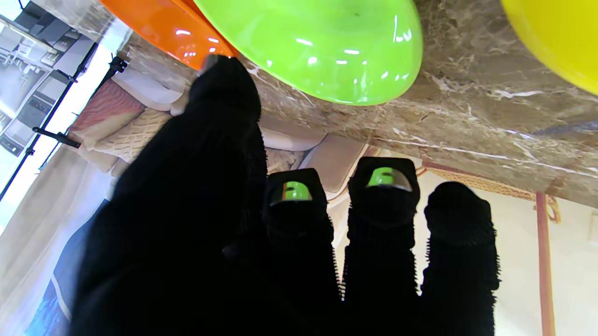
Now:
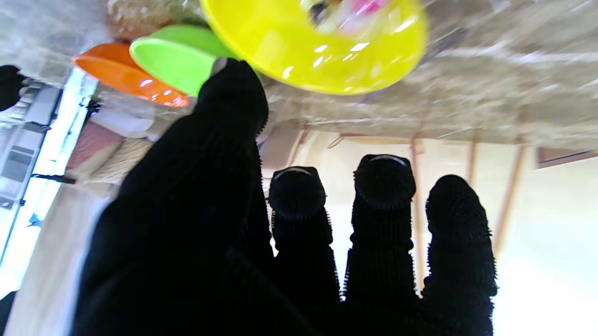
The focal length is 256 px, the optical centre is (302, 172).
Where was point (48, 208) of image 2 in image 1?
[43, 169]
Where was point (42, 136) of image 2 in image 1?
[66, 87]
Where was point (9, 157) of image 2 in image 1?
[29, 101]
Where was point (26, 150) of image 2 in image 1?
[48, 98]
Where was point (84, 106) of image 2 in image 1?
[108, 62]
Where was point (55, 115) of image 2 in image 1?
[84, 69]
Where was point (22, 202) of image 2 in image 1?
[31, 151]
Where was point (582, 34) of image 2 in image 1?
out of view
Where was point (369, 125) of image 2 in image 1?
[491, 163]
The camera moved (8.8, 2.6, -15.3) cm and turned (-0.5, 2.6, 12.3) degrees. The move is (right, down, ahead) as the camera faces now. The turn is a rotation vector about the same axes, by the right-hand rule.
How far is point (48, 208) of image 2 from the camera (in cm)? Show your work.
In image 1: (43, 169)
Lens distortion: small
With the camera's turn undone = (43, 169) rotated by (0.5, -2.6, -12.3) degrees = (24, 226)
Shift in x = 24 − 48 = -24 px
Pixels from centre = 24 − 302 = -278 px
Depth = (focal length × move right − pixels from centre × move ahead) / shift = (256 × 8.8 − (-278) × (-15.3)) / (-24) = (2252.8 − 4253.4) / (-24) = -2000.6 / (-24) = 83.4 cm
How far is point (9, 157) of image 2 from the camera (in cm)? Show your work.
In image 1: (29, 101)
Lens distortion: too large to triangulate
Estimated depth ≈ 165.7 cm
